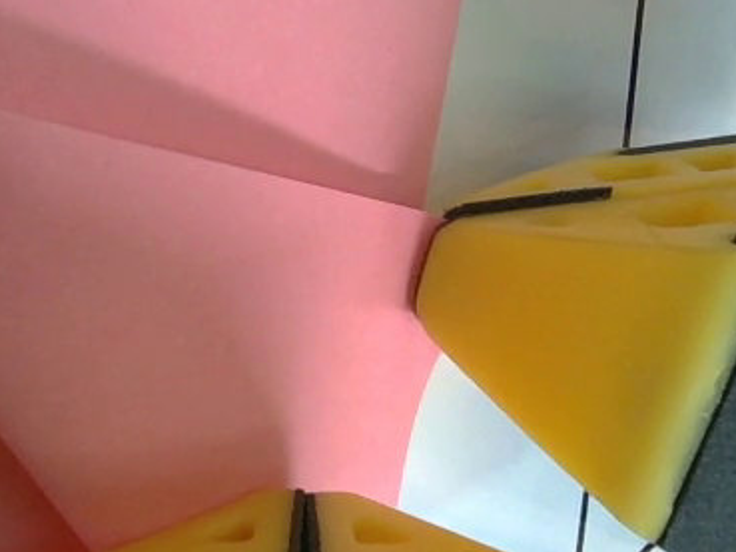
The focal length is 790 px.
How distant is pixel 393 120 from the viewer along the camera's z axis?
112mm

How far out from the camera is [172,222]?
8.1 centimetres

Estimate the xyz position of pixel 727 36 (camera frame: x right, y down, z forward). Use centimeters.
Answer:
(9.9, -6.6, 22.4)

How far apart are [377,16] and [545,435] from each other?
58 mm

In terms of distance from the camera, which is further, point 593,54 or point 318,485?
point 593,54

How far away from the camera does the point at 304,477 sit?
0.103 meters

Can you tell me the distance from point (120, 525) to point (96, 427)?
0.012 m

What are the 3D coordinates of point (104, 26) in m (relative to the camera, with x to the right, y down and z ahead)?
(-0.025, -0.024, 0.073)

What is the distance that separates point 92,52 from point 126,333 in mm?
28

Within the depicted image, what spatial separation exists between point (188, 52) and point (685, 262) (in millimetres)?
56

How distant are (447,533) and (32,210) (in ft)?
0.167

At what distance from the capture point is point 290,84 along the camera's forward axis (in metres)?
0.094

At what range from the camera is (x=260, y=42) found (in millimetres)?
89

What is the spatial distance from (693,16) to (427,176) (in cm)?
11.8

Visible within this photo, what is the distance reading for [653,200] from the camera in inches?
4.04

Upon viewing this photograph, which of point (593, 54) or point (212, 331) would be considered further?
point (593, 54)

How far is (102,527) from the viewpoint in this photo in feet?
0.264

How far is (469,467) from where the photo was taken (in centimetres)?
14.8

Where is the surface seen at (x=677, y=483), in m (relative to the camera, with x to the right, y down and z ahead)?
(0.033, 0.022, 0.089)

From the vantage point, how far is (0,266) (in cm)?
6.7

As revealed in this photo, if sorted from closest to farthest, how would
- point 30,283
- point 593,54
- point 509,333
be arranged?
1. point 30,283
2. point 509,333
3. point 593,54

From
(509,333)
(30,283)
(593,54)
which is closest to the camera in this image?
(30,283)
